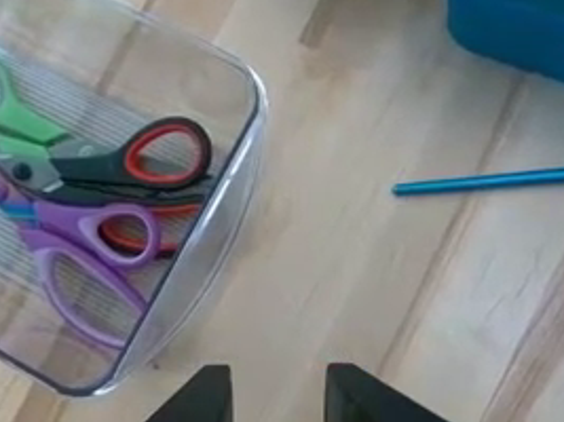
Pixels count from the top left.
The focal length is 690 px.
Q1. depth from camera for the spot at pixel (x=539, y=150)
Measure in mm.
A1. 374 millimetres, roughly.

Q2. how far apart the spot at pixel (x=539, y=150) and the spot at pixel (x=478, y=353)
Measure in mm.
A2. About 111 millimetres.

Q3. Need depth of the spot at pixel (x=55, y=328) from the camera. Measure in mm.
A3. Close to 372 millimetres.

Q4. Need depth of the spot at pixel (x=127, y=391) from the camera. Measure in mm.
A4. Estimated at 363 millimetres.

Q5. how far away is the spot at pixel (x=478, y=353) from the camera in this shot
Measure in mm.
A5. The camera is 354 millimetres from the spot at pixel (x=478, y=353).

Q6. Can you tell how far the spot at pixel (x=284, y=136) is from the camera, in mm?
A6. Roughly 387 millimetres from the viewpoint.

